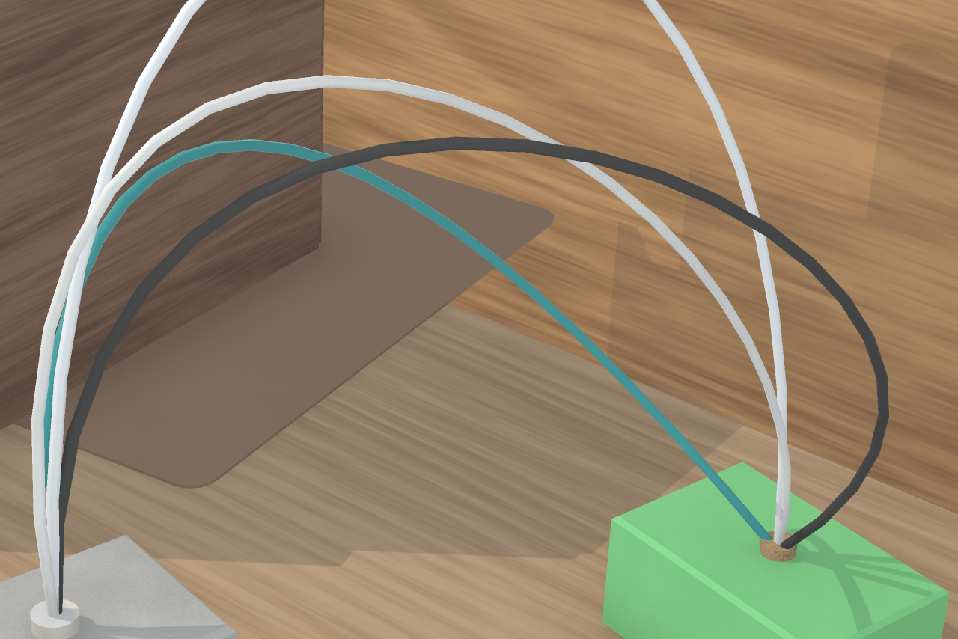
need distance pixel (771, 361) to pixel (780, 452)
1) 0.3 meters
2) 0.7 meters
2
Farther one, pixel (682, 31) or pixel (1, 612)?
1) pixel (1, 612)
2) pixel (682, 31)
2
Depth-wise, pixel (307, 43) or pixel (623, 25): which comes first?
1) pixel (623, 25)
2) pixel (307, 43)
2
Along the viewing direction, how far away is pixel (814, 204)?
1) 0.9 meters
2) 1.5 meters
2
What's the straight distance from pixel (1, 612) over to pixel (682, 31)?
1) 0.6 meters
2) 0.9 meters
2
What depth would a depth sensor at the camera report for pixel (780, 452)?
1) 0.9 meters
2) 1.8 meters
1
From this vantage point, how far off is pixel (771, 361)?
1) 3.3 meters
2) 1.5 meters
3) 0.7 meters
2
